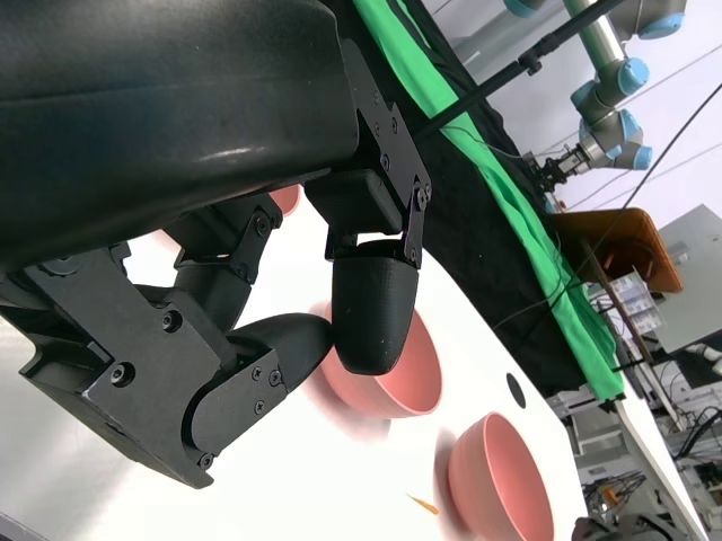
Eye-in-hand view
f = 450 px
Seen from the camera, the green cloth located at (x=496, y=169) lies at a depth of 0.887 meters.
Checking the surface at (x=562, y=301) against the surface at (x=470, y=437), the farther from the camera turns out to be the surface at (x=562, y=301).
Along the camera's viewing axis, the surface at (x=18, y=451) is 0.169 meters out.
The actual distance between the surface at (x=545, y=162) and the green cloth located at (x=496, y=169) is close to 0.493 meters.
Out of the surface at (x=545, y=162) and the surface at (x=591, y=322), the one further from the camera is the surface at (x=545, y=162).
